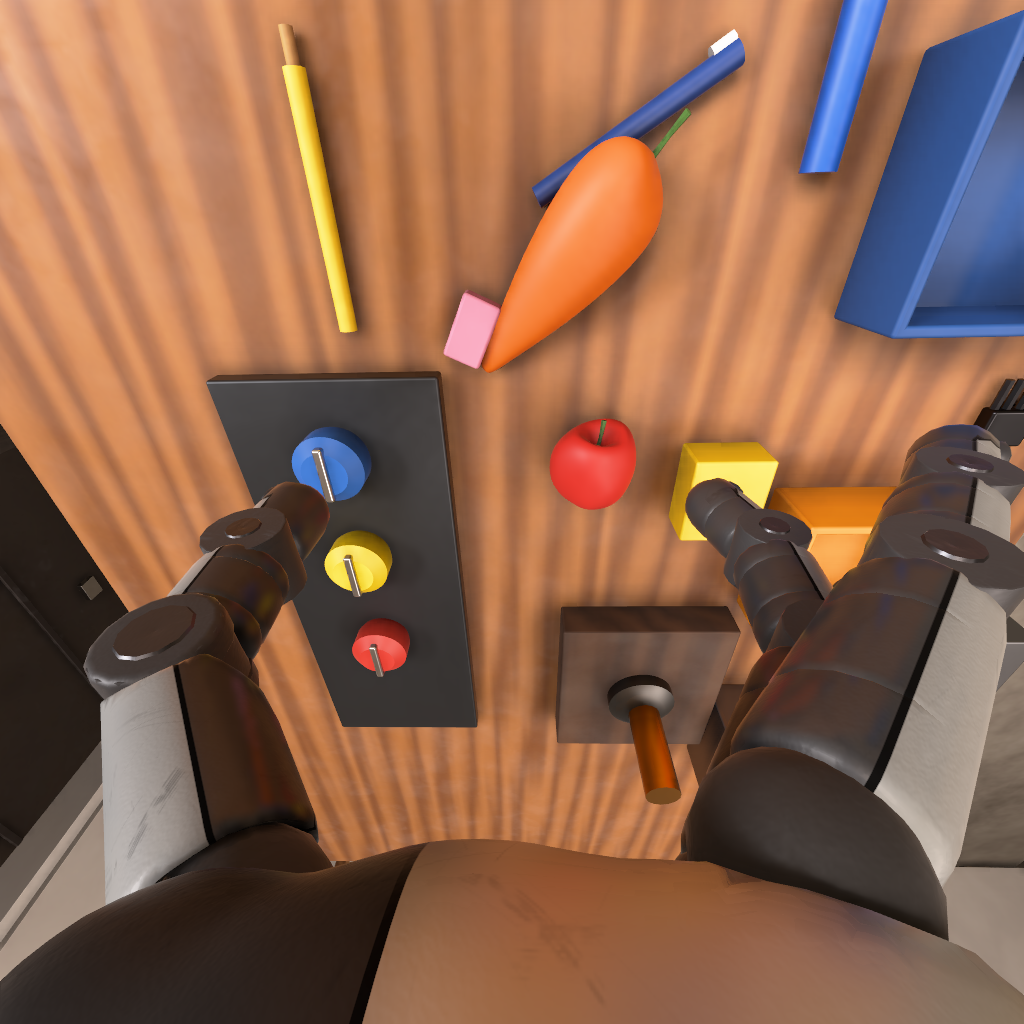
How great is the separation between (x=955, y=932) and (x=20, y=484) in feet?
13.94

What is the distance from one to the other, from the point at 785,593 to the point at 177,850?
0.343 ft

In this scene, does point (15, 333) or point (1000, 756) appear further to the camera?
point (1000, 756)

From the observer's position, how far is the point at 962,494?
0.247ft

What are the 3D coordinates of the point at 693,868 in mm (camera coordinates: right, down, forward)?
(14, 28, 35)

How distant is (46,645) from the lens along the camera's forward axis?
1093 mm

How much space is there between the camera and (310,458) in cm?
26.8

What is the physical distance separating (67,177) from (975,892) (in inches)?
164.15

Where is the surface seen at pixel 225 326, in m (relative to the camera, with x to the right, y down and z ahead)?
(-0.168, -0.109, 0.267)

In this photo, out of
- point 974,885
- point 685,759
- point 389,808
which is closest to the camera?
point 685,759

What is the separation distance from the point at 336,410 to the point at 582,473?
0.15m

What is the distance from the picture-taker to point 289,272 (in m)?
0.25

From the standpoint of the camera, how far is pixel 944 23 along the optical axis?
0.19 meters

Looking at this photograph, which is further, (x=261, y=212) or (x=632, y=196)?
(x=261, y=212)

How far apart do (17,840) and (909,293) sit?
1731mm

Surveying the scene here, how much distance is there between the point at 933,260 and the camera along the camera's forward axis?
198mm

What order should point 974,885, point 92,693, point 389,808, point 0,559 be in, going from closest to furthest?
point 389,808 → point 0,559 → point 92,693 → point 974,885

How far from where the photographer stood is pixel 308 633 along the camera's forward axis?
1.283 feet

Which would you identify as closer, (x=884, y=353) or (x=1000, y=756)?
(x=884, y=353)

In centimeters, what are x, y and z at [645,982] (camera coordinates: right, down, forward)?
(0.8, 2.7, 2.6)

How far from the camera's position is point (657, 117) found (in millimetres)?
205

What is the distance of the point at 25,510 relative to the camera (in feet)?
3.44

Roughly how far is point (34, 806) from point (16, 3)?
5.069 ft
